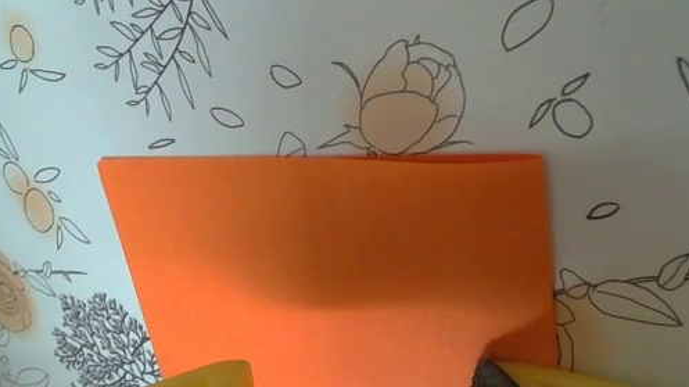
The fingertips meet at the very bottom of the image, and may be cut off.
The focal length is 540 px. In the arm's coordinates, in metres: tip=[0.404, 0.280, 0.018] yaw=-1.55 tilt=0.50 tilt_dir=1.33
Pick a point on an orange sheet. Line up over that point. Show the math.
Orange sheet: pixel (362, 279)
Going straight down, the gripper lands at: (390, 361)
Offset right in the picture ≈ -0.005 m
Offset up in the picture ≈ 0.016 m
Picture right, in the arm's axes = (cos(yaw), sin(yaw)) = (cos(-1.55), sin(-1.55)) = (0.021, -1.000)
Picture up, in the arm's axes = (-sin(yaw), cos(yaw)) = (1.000, 0.021)
Move = offset right × picture right + offset up × picture up = -0.005 × (0.021, -1.000) + 0.016 × (1.000, 0.021) = (0.016, 0.005) m
New position = tip + move = (0.404, 0.280) + (0.016, 0.005) = (0.420, 0.285) m
Length of the move = √(0.016² + 0.005²) = 0.017 m
Lined up before moving (within 0.02 m)? 0.017 < 0.02, so yes
